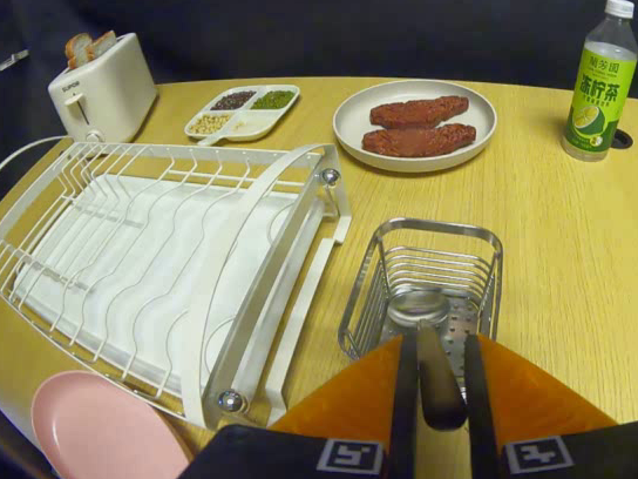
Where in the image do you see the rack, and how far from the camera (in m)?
(154, 267), 0.348 m

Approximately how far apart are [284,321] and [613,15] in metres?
0.437

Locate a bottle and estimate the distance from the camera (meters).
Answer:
(601, 85), 0.276 meters

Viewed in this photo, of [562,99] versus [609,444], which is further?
[562,99]

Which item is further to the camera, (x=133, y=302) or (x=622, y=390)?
(x=133, y=302)

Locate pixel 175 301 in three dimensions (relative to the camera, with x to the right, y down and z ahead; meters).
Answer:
(-0.128, 0.063, 0.315)

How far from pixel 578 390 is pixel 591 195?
0.231 meters

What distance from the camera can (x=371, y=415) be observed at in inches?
3.78

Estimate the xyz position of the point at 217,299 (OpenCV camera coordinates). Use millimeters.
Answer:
(-86, 57, 308)

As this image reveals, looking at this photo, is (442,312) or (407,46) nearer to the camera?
(442,312)

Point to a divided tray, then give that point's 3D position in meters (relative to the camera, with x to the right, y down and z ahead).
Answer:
(243, 112), at (-0.119, -0.201, 0.524)

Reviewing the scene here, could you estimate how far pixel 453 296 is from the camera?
25.5cm

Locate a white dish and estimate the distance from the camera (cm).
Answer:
(415, 126), 42.9 cm

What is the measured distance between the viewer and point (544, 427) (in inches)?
2.92

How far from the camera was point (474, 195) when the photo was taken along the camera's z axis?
0.346m

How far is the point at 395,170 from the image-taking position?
14.99 inches

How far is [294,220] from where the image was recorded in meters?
0.270

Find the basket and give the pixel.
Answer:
(426, 275)

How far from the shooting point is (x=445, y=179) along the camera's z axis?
0.371 metres

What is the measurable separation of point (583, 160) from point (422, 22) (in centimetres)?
38.7

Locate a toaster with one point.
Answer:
(101, 88)

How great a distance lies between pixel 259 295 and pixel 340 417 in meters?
0.147

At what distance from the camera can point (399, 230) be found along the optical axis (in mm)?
330
